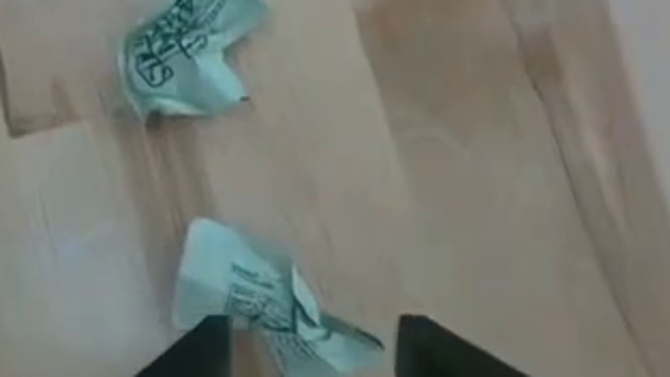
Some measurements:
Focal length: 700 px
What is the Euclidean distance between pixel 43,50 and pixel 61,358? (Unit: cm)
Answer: Around 7.4 cm
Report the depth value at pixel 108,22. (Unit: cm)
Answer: Around 16.8 cm
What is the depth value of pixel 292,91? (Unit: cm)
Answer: Around 17.0 cm
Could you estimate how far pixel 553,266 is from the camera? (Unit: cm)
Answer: Around 16.7 cm
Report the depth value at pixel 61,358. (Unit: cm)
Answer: Around 15.5 cm
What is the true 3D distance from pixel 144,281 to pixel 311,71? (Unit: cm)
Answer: Around 6.4 cm
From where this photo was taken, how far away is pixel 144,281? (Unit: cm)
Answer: Around 15.9 cm
